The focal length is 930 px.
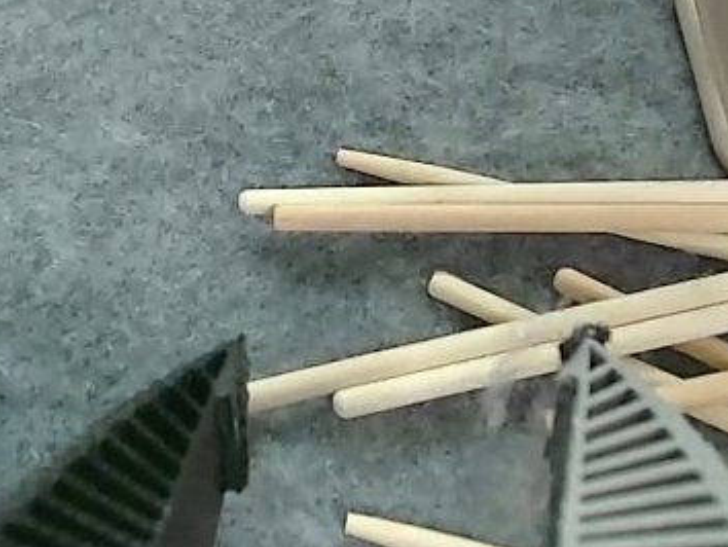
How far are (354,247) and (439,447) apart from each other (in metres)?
0.045

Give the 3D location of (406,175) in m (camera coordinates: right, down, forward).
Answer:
(0.009, -0.021, 0.200)

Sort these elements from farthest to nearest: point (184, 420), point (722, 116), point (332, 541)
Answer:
point (722, 116) > point (332, 541) > point (184, 420)

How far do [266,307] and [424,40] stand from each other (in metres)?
0.076

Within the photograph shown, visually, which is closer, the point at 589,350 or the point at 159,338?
the point at 589,350

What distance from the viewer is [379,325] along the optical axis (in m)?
0.190

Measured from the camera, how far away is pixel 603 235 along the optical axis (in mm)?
198

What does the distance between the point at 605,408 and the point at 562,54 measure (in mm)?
131

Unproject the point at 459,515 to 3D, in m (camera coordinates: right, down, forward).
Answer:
(0.017, 0.044, 0.176)

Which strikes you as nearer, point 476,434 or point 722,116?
point 476,434

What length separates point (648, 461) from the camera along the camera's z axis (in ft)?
0.319

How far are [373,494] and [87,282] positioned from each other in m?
0.074

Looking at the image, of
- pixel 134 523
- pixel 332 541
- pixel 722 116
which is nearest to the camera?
pixel 134 523

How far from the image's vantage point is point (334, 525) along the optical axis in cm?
17.5

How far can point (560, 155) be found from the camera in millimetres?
207

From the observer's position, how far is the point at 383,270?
19.5 centimetres

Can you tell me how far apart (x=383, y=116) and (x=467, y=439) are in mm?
75

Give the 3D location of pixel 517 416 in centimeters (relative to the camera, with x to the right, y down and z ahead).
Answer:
(2.9, 2.7, 18.3)

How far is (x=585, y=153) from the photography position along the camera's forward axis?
20.7cm

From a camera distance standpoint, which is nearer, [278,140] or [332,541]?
[332,541]

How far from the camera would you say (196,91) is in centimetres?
21.4

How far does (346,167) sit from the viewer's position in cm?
20.4

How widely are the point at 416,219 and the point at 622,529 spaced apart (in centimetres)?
10.4
